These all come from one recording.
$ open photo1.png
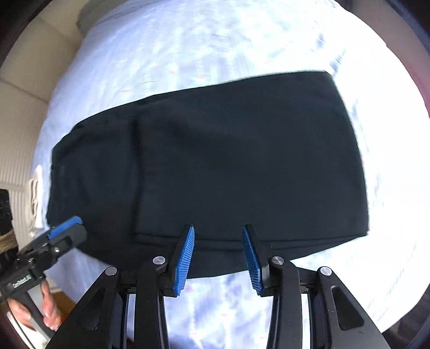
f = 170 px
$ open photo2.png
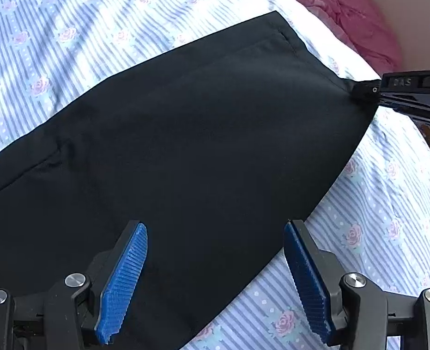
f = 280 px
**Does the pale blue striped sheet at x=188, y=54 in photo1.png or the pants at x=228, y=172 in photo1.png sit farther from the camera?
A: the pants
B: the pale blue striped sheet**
B

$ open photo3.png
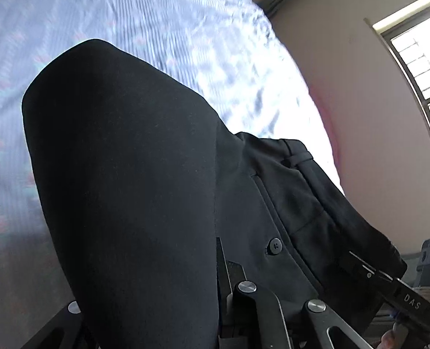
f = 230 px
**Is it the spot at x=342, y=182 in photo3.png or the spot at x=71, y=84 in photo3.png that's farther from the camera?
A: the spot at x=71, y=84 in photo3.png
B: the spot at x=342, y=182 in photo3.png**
B

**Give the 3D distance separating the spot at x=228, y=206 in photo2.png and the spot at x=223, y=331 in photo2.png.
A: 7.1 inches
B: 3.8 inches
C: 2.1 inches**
B

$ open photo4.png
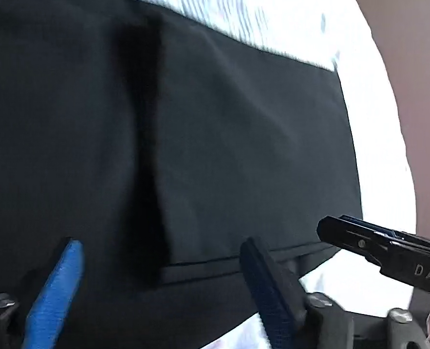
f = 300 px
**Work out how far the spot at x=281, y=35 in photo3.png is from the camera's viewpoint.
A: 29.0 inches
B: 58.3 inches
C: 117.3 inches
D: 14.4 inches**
B

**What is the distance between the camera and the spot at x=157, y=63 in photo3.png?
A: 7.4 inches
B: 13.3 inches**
B

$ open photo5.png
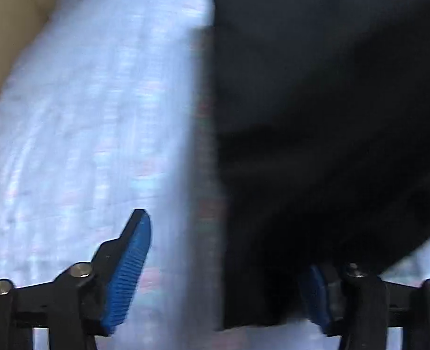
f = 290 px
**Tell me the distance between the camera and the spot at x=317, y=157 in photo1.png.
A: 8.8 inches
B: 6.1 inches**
B

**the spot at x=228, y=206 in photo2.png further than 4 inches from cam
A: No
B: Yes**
B

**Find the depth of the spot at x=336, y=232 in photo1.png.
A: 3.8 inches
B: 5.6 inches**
B

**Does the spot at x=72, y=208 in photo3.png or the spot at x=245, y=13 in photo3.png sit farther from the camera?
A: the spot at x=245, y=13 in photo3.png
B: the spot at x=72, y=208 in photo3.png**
A

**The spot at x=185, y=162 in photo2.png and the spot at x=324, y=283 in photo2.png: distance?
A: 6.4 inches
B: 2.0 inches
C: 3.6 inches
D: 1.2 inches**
A

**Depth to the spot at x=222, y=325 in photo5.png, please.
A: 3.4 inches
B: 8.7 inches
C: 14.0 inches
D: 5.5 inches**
D

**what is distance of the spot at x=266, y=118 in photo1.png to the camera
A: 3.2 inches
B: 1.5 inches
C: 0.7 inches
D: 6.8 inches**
D

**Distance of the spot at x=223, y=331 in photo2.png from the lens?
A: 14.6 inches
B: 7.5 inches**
B

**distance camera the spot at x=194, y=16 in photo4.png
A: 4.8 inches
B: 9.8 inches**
B

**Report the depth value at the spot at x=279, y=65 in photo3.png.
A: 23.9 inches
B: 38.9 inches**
A

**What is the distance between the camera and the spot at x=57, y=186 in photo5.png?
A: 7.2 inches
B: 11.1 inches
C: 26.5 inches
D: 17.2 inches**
B

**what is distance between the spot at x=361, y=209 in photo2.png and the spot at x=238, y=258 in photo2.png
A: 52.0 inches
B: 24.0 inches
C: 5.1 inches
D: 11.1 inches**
C

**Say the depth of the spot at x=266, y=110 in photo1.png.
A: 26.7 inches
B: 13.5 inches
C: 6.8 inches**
C

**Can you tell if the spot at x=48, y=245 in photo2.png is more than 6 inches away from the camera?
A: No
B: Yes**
B

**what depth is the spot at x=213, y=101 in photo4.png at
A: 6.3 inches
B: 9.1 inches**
B

